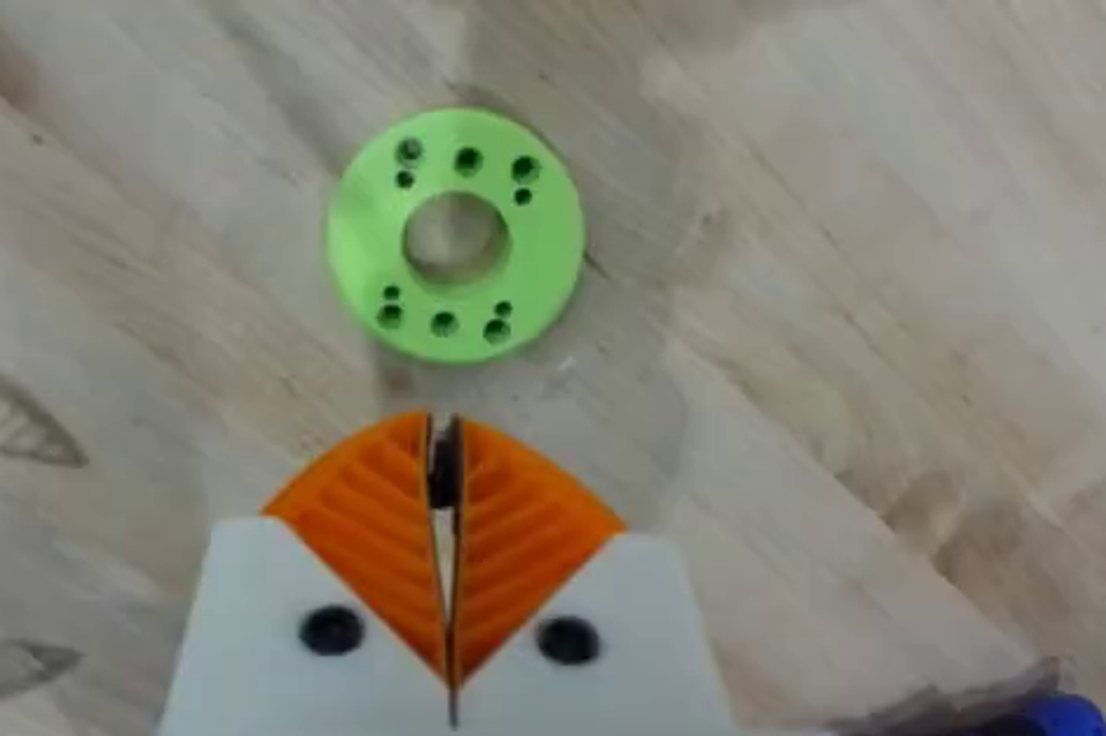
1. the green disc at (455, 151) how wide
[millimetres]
Approximately 87 mm.
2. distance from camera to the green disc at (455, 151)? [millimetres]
Approximately 278 mm.
